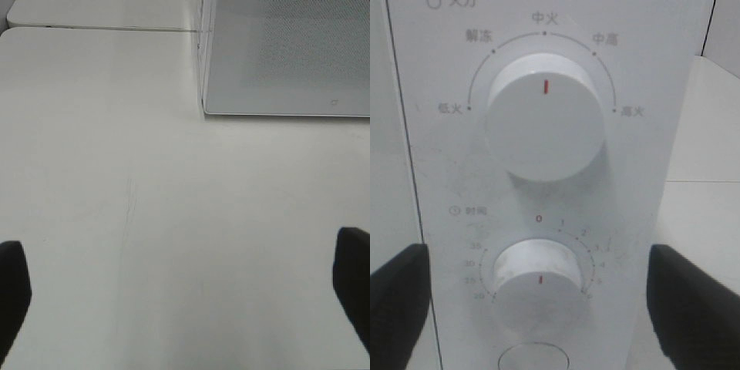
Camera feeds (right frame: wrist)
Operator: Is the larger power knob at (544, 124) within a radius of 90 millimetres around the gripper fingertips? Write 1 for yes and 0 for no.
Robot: 1
